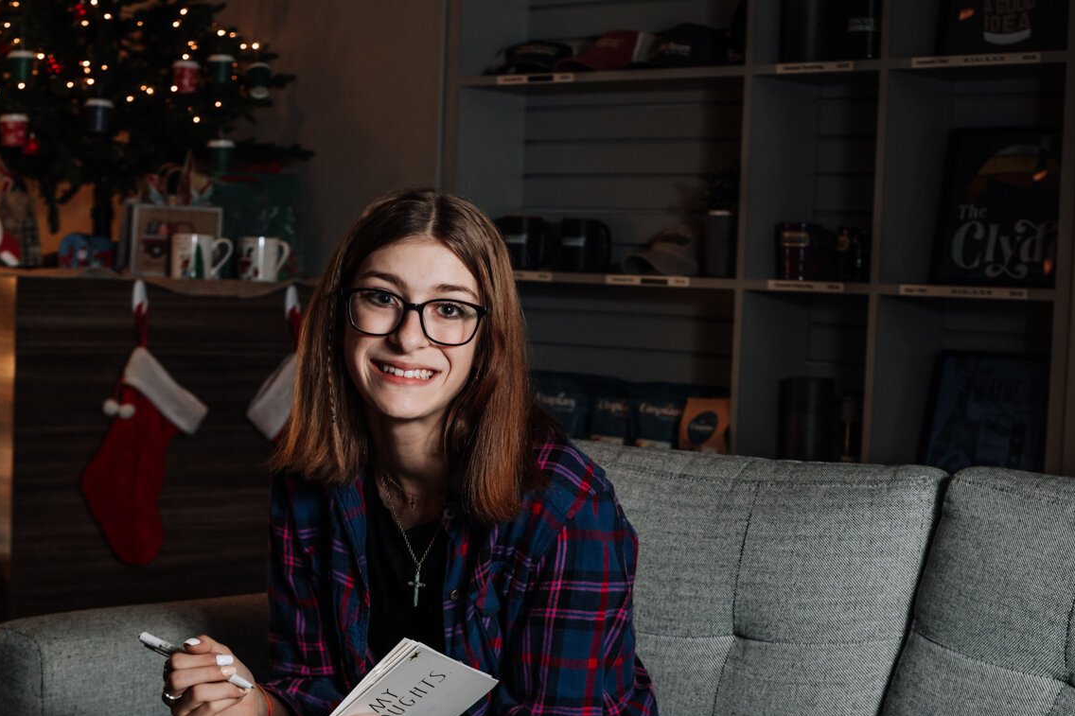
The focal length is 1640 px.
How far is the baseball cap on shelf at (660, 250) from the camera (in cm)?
421.5
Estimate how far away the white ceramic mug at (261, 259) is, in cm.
449.2
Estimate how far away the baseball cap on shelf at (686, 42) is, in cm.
409.4
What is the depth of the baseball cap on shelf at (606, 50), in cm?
426.6
